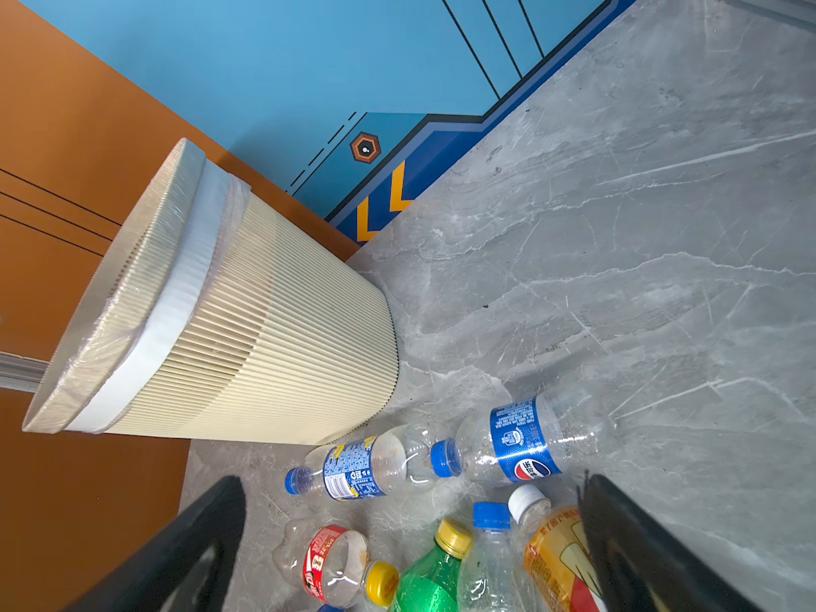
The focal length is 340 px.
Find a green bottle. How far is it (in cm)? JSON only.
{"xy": [428, 587], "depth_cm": 27.8}
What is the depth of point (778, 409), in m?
0.23
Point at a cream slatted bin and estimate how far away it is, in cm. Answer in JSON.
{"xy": [230, 336], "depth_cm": 28.8}
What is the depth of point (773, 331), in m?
0.24
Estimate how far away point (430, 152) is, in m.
0.54
